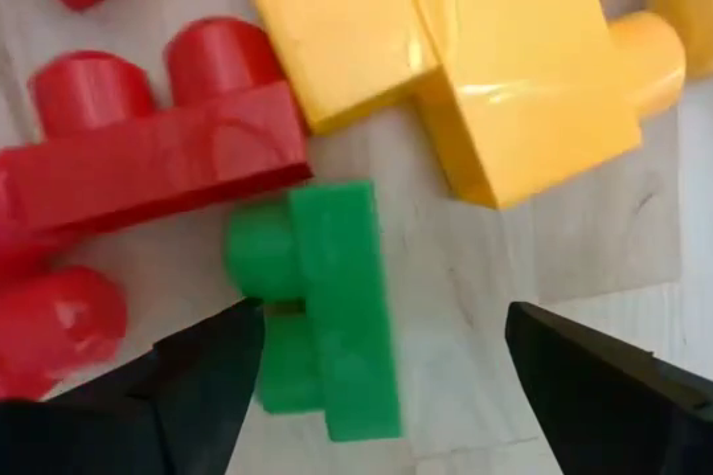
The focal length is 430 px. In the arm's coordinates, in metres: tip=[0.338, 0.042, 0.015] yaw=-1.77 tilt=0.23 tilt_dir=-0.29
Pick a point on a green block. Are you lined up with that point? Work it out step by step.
Green block: pixel (302, 253)
Where the gripper would land: (391, 312)
Gap right in the picture ≈ -0.022 m
Gap up in the picture ≈ 0.017 m
Picture right, in the arm's axes = (cos(yaw), sin(yaw)) = (cos(-1.77), sin(-1.77)) = (-0.198, -0.980)
Picture up, in the arm's axes = (-sin(yaw), cos(yaw)) = (0.980, -0.198)
Move = gap right × picture right + gap up × picture up = -0.022 × (-0.198, -0.980) + 0.017 × (0.980, -0.198) = (0.021, 0.018) m
Goal = tip + move = (0.338, 0.042) + (0.021, 0.018) = (0.359, 0.060) m
Length of the move = √(0.021² + 0.018²) = 0.028 m
Lined up (within 0.02 m)? 0.028 ≥ 0.02, so no
